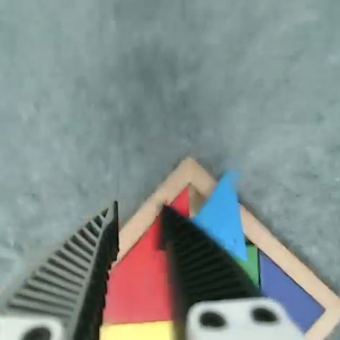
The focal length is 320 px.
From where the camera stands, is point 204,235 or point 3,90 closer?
point 204,235

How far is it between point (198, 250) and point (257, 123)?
10.3 centimetres

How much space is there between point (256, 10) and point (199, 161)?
8.6 centimetres

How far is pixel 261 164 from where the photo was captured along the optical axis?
7.18 inches

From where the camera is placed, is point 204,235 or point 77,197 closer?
point 204,235

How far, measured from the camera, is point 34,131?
0.17 m

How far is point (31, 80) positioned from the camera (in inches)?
6.72

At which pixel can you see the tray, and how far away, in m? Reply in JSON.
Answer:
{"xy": [188, 166], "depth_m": 0.171}

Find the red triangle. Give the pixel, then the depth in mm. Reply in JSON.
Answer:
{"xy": [141, 284], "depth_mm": 171}

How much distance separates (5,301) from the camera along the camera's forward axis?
7.7cm

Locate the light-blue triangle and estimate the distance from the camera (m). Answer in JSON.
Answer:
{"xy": [224, 213], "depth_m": 0.169}

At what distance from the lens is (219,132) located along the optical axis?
18.0cm

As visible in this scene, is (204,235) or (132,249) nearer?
(204,235)

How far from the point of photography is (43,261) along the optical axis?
91 millimetres

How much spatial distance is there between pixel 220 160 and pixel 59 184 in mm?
90

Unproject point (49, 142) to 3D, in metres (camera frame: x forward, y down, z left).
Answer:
(0.173, -0.015, 0.065)

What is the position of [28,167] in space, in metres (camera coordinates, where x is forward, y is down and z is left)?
(0.173, -0.001, 0.077)

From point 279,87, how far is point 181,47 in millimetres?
57

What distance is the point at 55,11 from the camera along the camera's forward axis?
17.0cm

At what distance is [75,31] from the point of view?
0.561 ft
